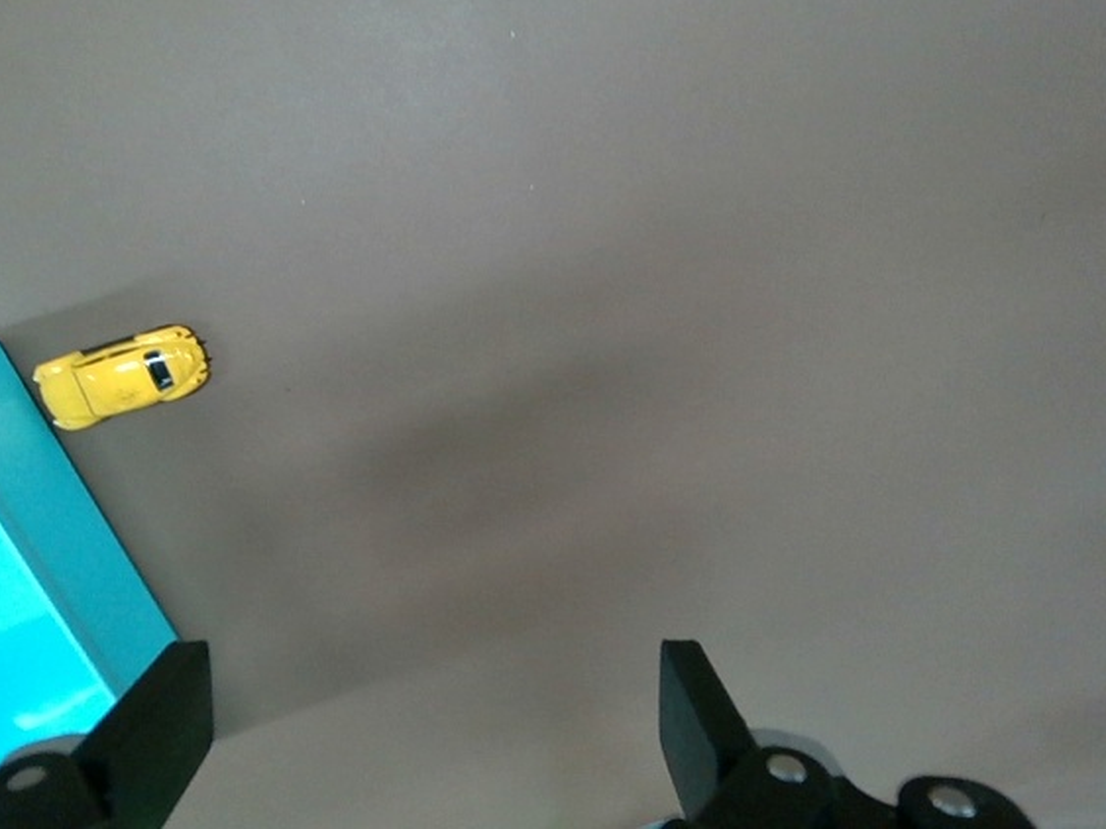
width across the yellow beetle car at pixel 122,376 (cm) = 4
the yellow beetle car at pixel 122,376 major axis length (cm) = 10
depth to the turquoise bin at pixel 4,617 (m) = 0.54
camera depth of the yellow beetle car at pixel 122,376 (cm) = 47
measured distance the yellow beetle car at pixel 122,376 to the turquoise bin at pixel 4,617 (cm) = 22
